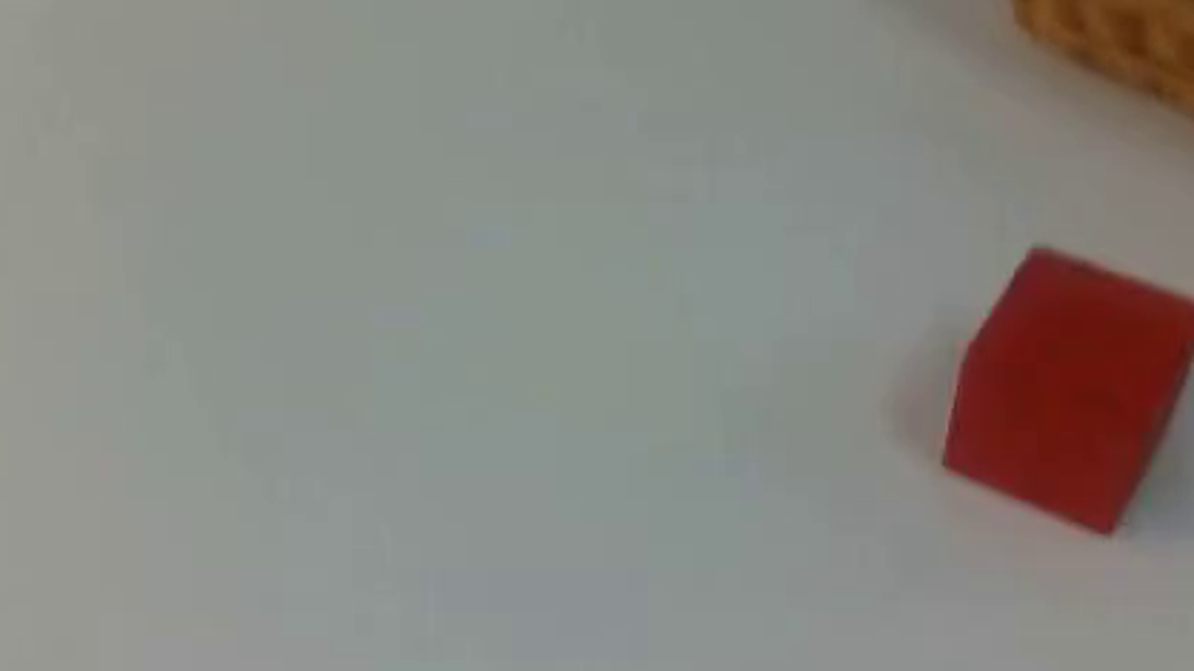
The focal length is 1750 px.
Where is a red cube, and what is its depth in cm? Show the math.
Pixel: (1078, 361)
Endpoints: (1022, 498), (1113, 272)
Span in pixels = √((1113 − 1022)² + (498 − 272)²) = 244 px
Physical span ≈ 6.6 cm
Depth = focal length × physical span / span in pixels = 1750 × 6.6 / 244 = 47.3 cm
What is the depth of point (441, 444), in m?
0.519
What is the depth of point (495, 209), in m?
0.584
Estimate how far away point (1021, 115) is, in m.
0.597
